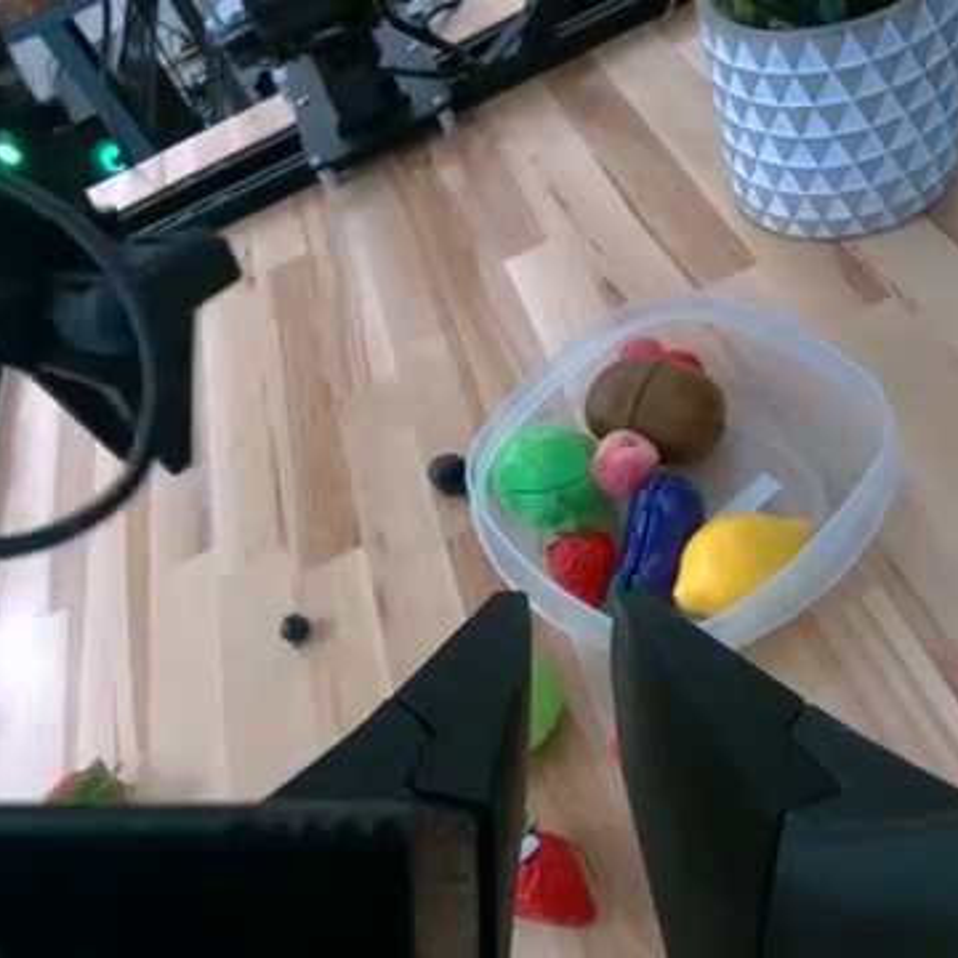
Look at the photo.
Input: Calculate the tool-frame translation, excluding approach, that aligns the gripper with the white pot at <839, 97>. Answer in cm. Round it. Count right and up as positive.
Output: [+15, +9]
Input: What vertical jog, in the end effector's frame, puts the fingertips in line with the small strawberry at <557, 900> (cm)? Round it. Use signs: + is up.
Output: -19
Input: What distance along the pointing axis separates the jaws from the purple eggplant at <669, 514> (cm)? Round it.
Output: 24
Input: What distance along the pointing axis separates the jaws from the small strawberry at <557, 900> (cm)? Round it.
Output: 15
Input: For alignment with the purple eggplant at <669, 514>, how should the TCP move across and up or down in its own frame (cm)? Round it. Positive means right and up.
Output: [+6, -8]
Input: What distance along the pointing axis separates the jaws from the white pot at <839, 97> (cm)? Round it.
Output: 35
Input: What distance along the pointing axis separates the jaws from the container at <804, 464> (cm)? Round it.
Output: 29
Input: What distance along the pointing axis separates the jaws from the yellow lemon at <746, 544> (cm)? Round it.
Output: 21
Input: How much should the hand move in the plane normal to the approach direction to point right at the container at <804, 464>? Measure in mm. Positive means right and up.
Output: [+129, -72]
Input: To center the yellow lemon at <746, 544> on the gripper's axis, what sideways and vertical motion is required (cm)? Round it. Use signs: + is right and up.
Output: [+8, -8]
